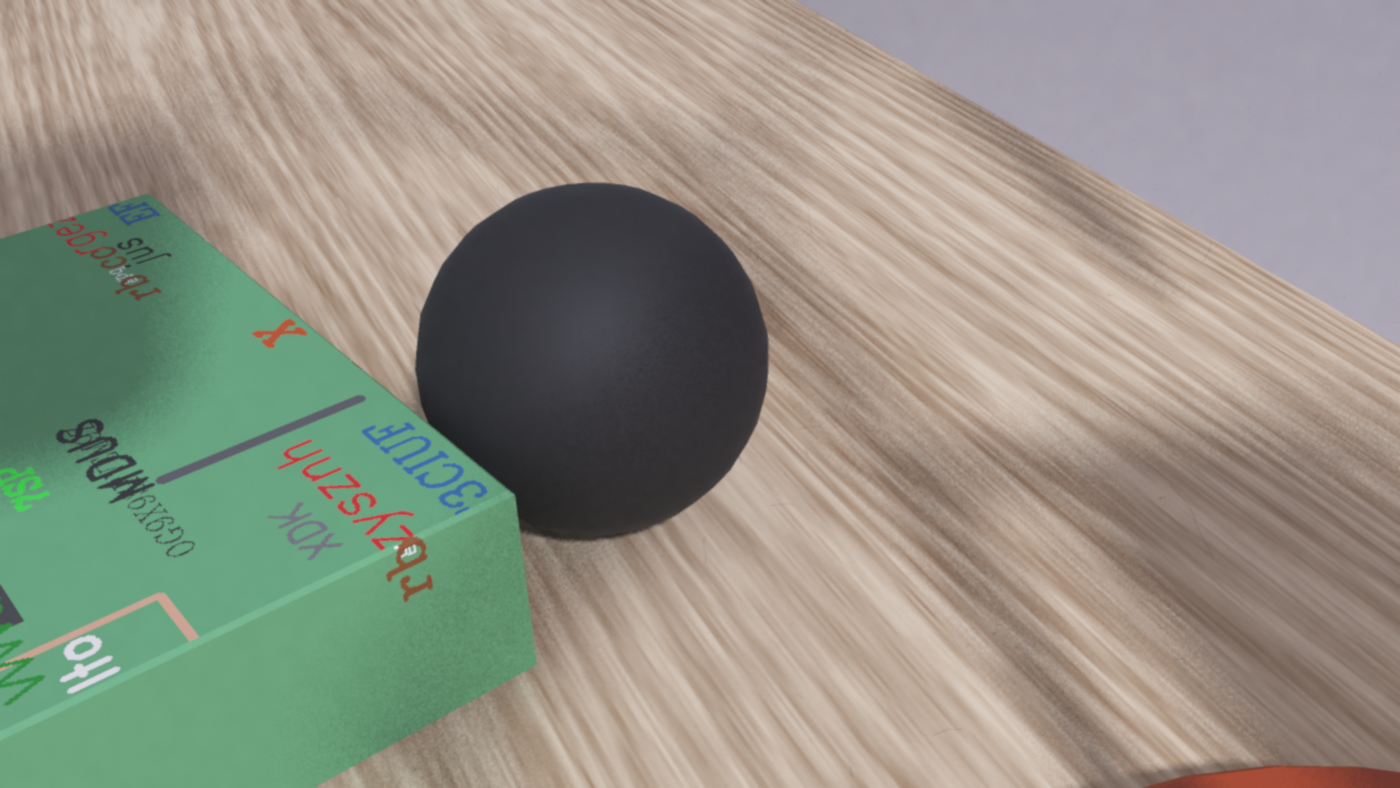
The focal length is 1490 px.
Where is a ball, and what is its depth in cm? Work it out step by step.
Pixel: (594, 356)
Edge pixels: (475, 225), (718, 482)
Size in pixels = √((718 − 475)² + (482 − 225)²) = 354 px
Actual size ≈ 6.4 cm
Depth = focal length × actual size ÷ size in pixels = 1490 × 6.4 ÷ 354 = 26.9 cm
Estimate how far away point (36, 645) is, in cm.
21.4
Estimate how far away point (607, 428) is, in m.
0.254
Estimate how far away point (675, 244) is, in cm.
26.3
